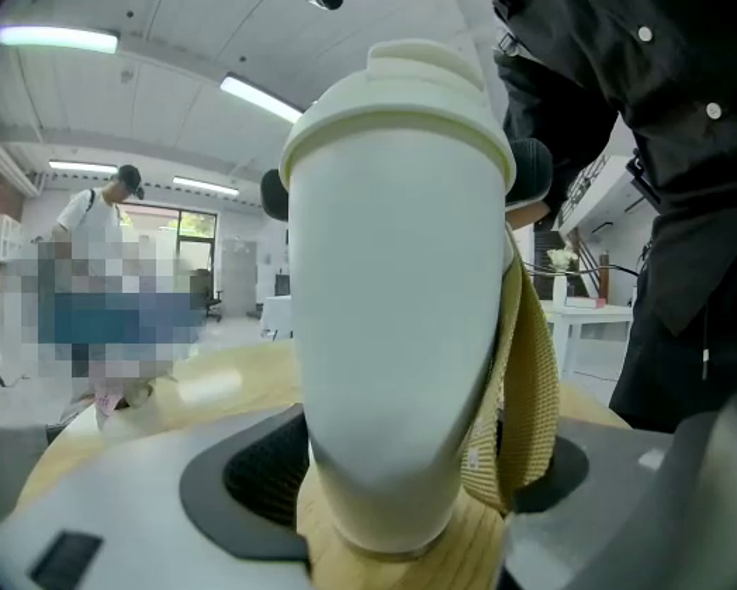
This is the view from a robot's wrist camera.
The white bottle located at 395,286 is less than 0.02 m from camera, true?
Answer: Nope.
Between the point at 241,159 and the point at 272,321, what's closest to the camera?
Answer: point at 272,321
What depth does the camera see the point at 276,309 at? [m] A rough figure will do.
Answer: 2.5
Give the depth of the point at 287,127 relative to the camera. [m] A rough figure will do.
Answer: 2.4
